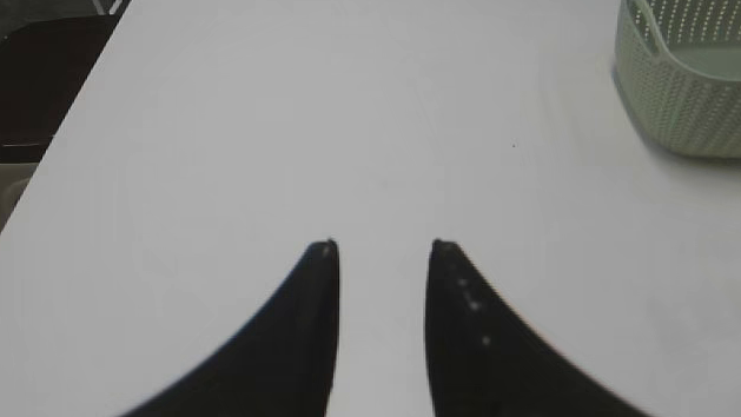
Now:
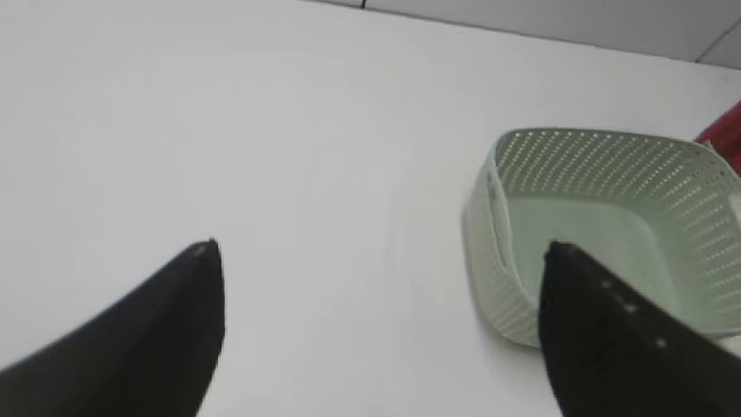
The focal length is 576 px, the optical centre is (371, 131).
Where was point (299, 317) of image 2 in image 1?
[465, 154]
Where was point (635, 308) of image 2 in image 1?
on the gripper
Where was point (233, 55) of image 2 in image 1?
out of view
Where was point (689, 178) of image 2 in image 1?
out of view
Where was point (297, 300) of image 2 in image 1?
[460, 142]
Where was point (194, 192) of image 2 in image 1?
[359, 77]
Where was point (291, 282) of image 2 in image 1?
[453, 130]
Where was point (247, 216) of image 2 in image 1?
[406, 89]
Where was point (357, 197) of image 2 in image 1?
[502, 67]
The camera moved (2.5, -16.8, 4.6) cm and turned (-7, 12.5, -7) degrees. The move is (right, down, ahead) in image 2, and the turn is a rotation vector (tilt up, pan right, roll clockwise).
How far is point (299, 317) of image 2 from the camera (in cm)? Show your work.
Match in image 1: (465, 154)
Lens distortion: small
With the camera's turn undone = (465, 154) rotated by (7, -12.5, 7) degrees = (340, 87)
Disparity in y = 87 - 317 = -230 px
Pixels from centre = 87 - 131 = -44 px
Depth = (focal length * move down - pixels from centre * move ahead) / disparity = (576 * (-16.8) - (-44) * 4.6) / (-230) = (-9676.8 - (-202.4)) / (-230) = -9474.4 / (-230) = 41.2 cm
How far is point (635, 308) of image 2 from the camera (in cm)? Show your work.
Match in image 1: it moves with the camera, so can't triangulate
Depth by eye ~ 9.0 cm
